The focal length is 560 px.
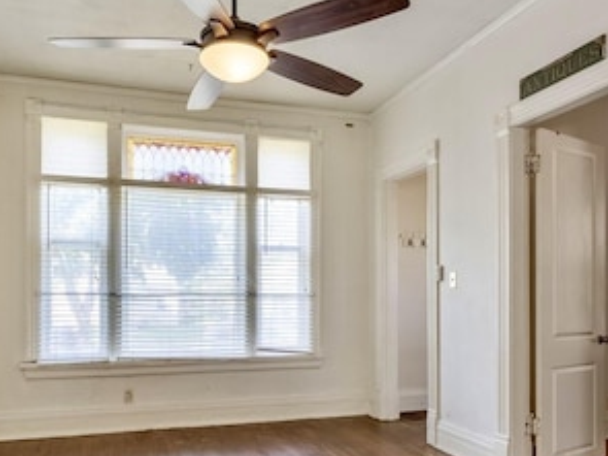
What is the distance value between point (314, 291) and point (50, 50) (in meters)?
2.93

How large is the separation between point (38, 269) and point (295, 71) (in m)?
2.96

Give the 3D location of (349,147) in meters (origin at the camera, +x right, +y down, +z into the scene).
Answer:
(0.43, -0.75, 5.58)

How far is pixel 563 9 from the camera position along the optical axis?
3277mm

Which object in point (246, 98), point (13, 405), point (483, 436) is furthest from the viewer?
point (246, 98)

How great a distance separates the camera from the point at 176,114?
16.5ft

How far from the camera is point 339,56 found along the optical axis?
4270 mm

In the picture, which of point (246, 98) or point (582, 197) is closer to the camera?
point (582, 197)

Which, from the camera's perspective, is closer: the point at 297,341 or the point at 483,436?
the point at 483,436

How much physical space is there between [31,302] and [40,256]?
15.1 inches

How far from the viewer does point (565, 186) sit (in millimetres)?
3775

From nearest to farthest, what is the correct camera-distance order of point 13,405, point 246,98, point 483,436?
point 483,436
point 13,405
point 246,98

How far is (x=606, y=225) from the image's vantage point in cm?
444

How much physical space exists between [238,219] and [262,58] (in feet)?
8.90

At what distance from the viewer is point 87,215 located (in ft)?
15.5

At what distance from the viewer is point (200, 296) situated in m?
4.92

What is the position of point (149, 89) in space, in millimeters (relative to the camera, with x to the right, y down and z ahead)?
(-1347, -1164, 4929)

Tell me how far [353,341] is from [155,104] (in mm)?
2843

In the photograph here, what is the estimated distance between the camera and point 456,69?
4264 mm

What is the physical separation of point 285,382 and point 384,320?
1104 mm

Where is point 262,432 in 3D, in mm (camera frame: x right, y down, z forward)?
(-361, 1765, 4593)

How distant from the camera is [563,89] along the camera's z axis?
126 inches

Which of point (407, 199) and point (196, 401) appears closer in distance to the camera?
point (196, 401)
